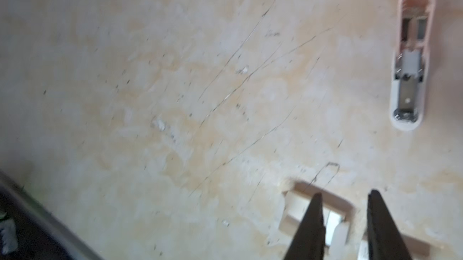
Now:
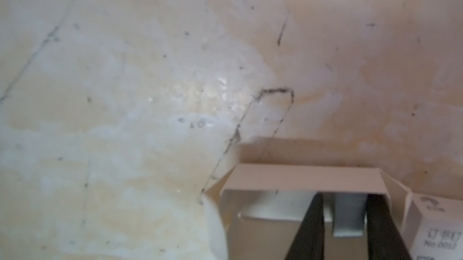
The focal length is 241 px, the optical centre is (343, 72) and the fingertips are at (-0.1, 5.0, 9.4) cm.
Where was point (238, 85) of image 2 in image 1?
[321, 159]
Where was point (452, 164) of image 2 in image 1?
[404, 224]
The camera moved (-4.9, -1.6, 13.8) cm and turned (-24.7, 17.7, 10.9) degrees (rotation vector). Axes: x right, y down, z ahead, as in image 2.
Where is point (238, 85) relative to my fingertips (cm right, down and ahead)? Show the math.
In image 1: (321, 159)
Lens distortion: small, but non-square pixels can throw off triangulation
Depth ≈ 7.9 cm
Right of the camera = (x − centre x) × depth ÷ focal length = (238 − 343) × 7.9 ÷ 241 = -3.4 cm
Down from the camera = (y − centre y) × depth ÷ focal length = (85 − 72) × 7.9 ÷ 241 = 0.4 cm
Offset = (right, down, depth) − fingertips = (-3.4, 0.4, 7.9) − (-0.1, 5.0, 9.4) = (-3.3, -4.6, -1.5) cm
Would closing now pinch that exact spot? no
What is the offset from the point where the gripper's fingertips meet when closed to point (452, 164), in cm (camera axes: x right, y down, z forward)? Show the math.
In image 1: (404, 224)
Lens distortion: small
Without the rotation = (404, 224) rotated by (24.7, -17.7, -10.9) degrees = (338, 96)
Parallax in x = 338 − 452 = -114 px
Pixels from centre = 338 − 343 = -5 px
Depth = (focal length × move right − pixels from centre × move ahead) ÷ parallax = (241 × (-4.9) − (-5) × 13.8) ÷ (-114) = (-1180.9 − (-69)) ÷ (-114) = -1111.9 ÷ (-114) = 9.8 cm
Right of the camera ≈ 4.4 cm
Down from the camera ≈ 3.5 cm
Offset = (right, down, depth) − fingertips = (4.4, 3.5, 9.8) − (-0.1, 5.0, 9.4) = (4.5, -1.5, 0.4) cm
Would closing now pinch that exact spot? maybe
